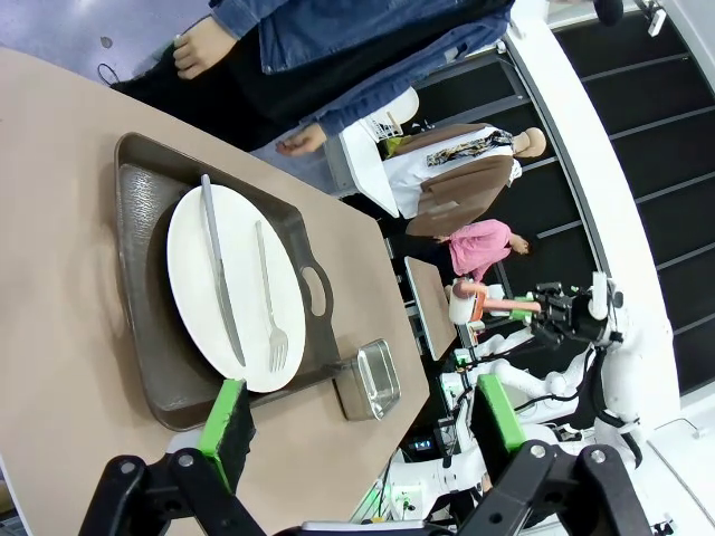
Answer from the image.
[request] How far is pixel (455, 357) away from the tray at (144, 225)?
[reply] 92.3 inches
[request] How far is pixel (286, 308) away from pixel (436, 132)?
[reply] 77.0 inches
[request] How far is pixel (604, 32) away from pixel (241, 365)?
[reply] 220.6 inches
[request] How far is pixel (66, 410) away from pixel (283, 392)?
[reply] 10.7 inches
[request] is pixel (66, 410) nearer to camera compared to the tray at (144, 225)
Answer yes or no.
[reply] yes
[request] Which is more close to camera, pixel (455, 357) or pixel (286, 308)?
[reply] pixel (286, 308)
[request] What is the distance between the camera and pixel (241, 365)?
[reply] 16.6 inches
